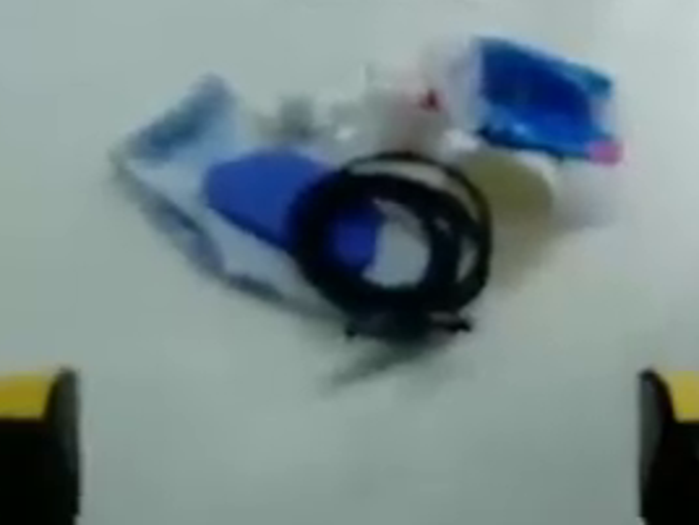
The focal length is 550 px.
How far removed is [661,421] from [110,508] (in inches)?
8.00

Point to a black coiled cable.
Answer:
(392, 236)

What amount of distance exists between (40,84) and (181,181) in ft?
0.540

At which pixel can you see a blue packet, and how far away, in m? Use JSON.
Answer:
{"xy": [538, 97], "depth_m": 0.342}

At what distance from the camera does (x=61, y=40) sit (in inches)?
15.67

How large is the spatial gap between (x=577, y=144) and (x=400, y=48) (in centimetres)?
22.6

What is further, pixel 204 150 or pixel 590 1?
pixel 590 1

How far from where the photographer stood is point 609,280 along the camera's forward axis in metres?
0.346

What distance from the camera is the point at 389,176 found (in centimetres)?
32.0

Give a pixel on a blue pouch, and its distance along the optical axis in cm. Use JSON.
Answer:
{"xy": [228, 189], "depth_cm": 31.4}

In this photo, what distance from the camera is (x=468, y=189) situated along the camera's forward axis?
1.055 feet

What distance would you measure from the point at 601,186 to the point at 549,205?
9.9 cm

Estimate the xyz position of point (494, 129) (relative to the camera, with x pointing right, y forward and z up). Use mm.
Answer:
(87, 316, 77)

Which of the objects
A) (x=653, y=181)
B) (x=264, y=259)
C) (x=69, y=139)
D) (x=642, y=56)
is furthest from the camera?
(x=642, y=56)

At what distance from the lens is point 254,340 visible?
0.270 m

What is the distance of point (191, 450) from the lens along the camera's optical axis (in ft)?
0.745

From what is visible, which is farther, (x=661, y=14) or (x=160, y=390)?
(x=661, y=14)

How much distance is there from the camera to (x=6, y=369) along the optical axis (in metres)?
0.225

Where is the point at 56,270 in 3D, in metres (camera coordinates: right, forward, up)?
(-0.154, 0.266, -0.010)

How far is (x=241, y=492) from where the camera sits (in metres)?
0.220
